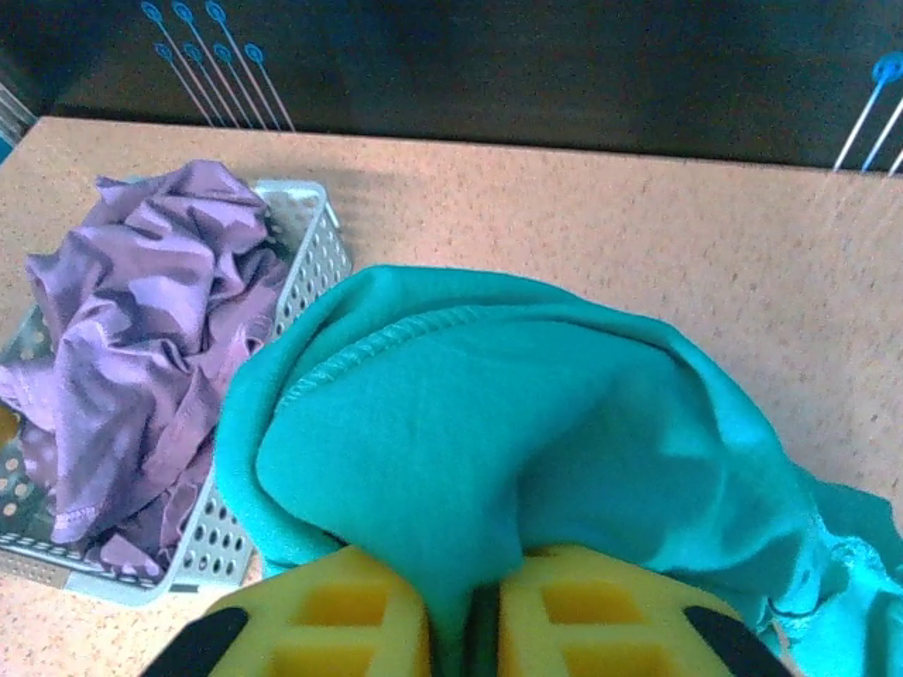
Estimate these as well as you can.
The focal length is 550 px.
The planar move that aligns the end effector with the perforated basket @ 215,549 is 146 mm to the left and 184 mm down.
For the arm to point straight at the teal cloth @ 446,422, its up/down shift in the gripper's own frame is 26 mm up.
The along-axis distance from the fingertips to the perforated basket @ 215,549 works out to 172 mm.
